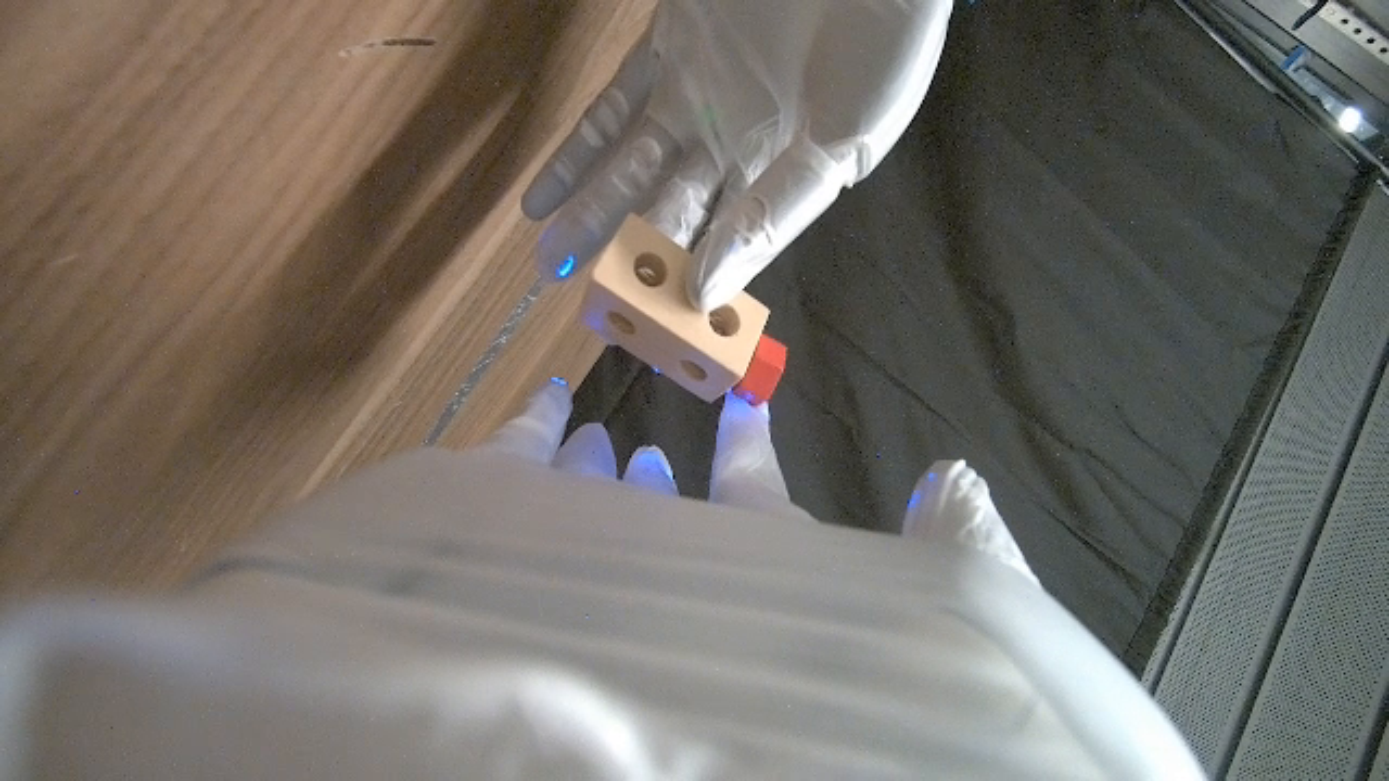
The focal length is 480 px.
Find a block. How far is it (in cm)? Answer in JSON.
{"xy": [697, 346], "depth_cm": 18.0}
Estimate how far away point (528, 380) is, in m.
0.451
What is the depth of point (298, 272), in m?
0.183
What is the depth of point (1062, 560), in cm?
65.8
